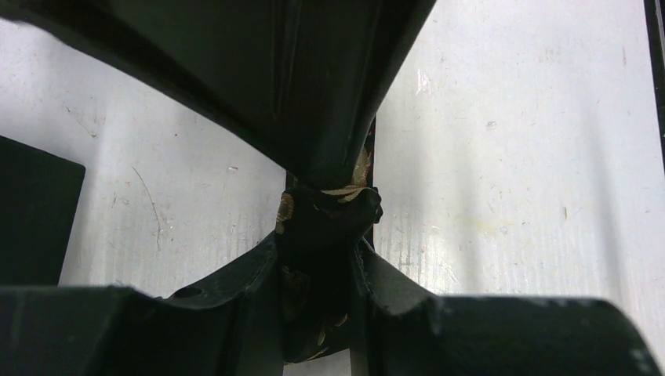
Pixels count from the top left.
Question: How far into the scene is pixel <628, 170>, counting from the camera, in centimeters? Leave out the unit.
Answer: 17.5

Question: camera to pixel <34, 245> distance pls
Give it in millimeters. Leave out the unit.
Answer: 133

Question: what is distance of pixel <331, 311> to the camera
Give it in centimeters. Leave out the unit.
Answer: 12.0

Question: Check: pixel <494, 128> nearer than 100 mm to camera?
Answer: nope

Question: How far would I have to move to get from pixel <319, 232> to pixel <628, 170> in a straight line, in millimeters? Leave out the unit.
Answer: 173

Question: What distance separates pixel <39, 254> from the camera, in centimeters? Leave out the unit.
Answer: 13.6

